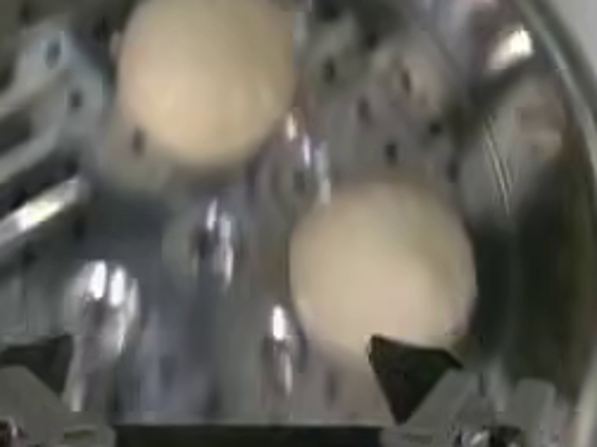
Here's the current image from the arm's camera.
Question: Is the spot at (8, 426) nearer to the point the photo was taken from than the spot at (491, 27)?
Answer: Yes.

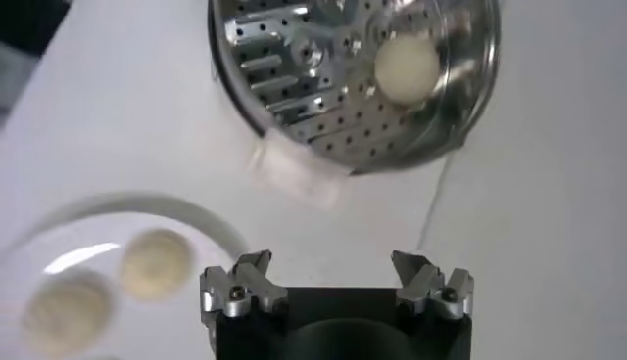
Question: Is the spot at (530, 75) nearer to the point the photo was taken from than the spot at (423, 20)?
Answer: No.

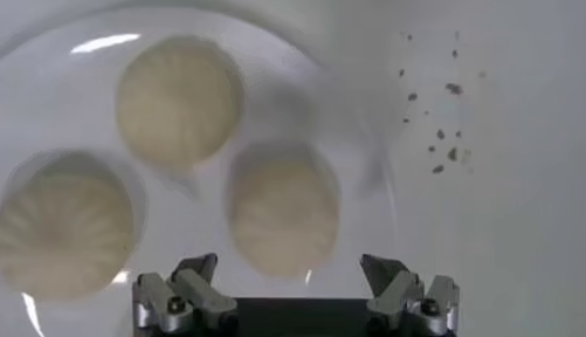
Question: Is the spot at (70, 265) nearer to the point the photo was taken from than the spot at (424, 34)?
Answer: Yes.

